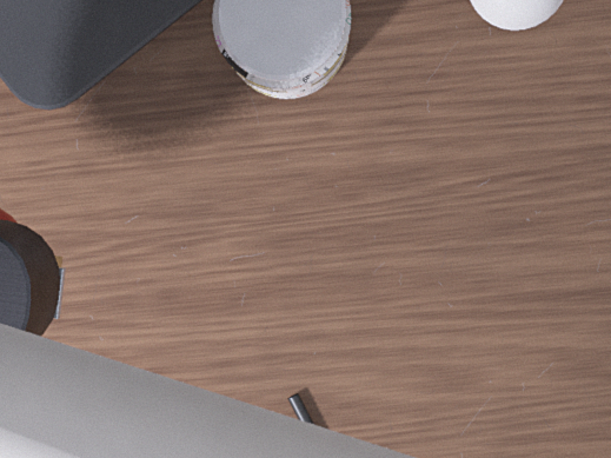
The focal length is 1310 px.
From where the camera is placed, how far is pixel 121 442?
294 mm

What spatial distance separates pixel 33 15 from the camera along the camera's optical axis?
724 millimetres

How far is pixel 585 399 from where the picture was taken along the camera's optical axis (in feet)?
2.423

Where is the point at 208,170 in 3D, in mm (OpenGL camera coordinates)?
(-54, 33, -736)

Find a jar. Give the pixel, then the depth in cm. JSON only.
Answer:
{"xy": [283, 22], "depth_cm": 61.2}

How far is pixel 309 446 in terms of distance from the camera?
284 millimetres

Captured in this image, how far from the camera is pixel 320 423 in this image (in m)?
0.741

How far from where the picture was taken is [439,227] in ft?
2.413

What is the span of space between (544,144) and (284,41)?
190 millimetres

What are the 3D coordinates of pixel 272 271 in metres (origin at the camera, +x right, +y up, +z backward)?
(-0.019, -0.024, -0.738)

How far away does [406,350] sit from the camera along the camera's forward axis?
739mm

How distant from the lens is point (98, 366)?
1.033 ft
